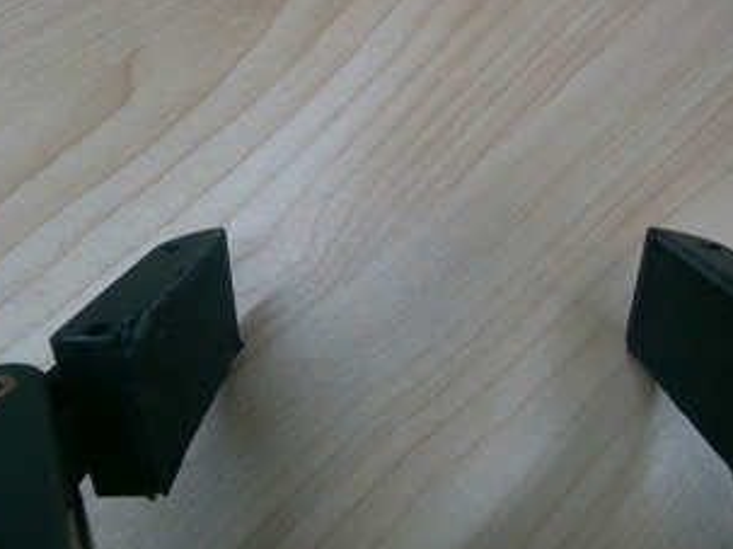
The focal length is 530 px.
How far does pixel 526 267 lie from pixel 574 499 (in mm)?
46

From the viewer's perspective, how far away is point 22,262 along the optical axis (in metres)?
0.115

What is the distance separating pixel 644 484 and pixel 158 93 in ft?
0.448

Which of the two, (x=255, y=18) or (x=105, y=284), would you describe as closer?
(x=105, y=284)

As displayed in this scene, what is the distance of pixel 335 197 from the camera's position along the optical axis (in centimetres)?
11.8

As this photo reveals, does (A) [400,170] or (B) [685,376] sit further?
(A) [400,170]

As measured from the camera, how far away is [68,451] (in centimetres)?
6.0

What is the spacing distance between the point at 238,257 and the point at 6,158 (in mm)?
62

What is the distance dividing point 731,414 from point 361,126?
0.308ft

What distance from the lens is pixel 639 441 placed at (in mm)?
94

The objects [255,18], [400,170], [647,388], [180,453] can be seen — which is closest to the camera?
[180,453]

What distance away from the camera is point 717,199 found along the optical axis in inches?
4.46

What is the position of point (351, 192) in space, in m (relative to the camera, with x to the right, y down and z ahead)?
(-0.003, -0.018, 0.118)

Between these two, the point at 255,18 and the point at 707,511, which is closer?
the point at 707,511

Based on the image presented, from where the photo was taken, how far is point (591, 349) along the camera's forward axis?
0.101 meters

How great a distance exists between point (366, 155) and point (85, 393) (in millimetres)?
79

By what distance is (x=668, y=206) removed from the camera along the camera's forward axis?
0.113 meters

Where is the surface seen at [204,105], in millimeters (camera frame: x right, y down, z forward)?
(-39, -41, 130)

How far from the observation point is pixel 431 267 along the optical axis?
4.33 inches

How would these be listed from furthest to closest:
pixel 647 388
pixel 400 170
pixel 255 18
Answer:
1. pixel 255 18
2. pixel 400 170
3. pixel 647 388

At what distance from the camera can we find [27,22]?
14.3 cm

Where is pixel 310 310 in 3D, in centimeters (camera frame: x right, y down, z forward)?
(-1.1, 0.7, 10.7)

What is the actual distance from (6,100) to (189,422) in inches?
4.12
